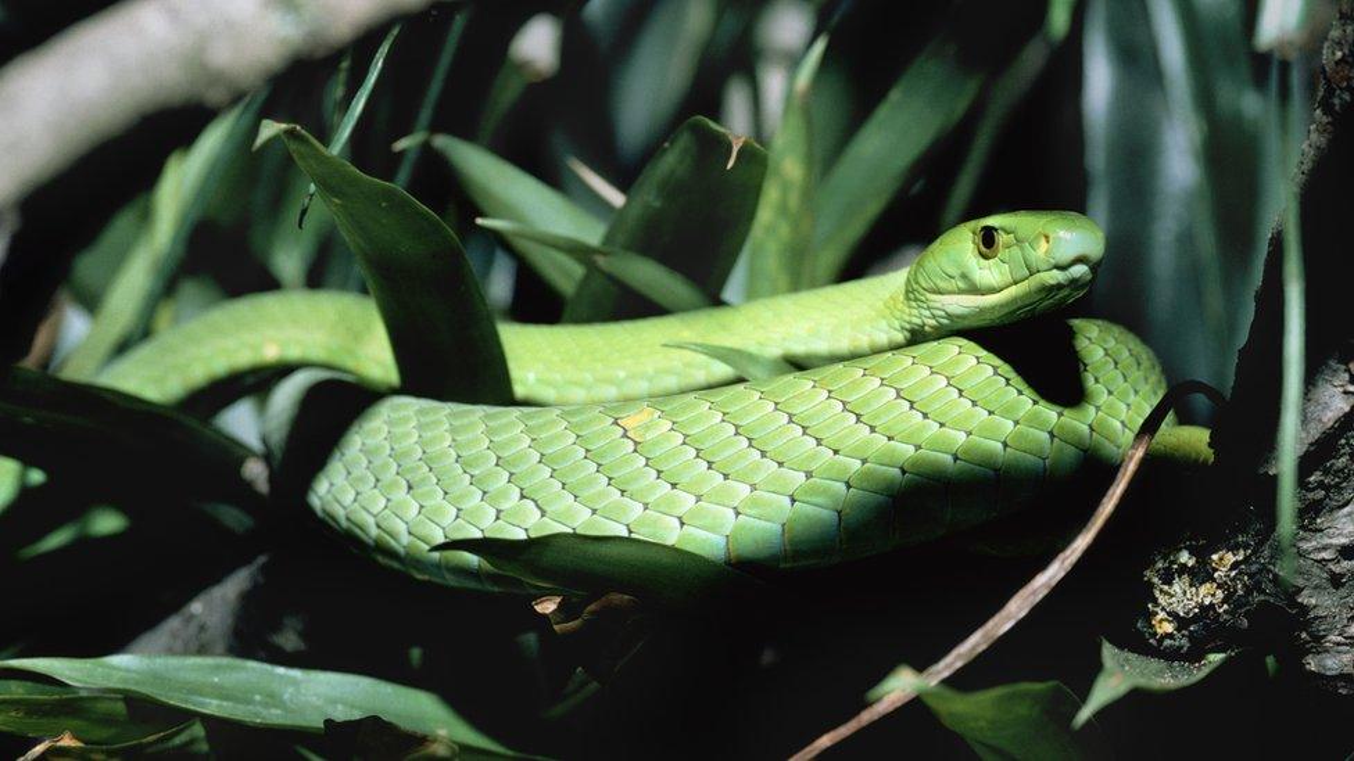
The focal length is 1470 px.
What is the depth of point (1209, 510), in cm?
26.6
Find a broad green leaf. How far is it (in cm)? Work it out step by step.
Pixel: (613, 567)
Opposite edges: (433, 548), (763, 589)
Apparent size = √((763 - 433)² + (589 - 548)²) = 333 px
Physical size ≈ 6.0 cm
Distance from the camera = focal length · physical size / apparent size = 1470 · 6.0 / 333 = 26.5 cm
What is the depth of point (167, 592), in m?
0.402
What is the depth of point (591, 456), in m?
0.301
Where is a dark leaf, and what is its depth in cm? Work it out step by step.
Pixel: (412, 280)
Opposite edges: (293, 125), (493, 402)
Apparent size = √((493 - 293)² + (402 - 125)²) = 342 px
Physical size ≈ 7.2 cm
Distance from the camera = focal length · physical size / apparent size = 1470 · 7.2 / 342 = 30.9 cm
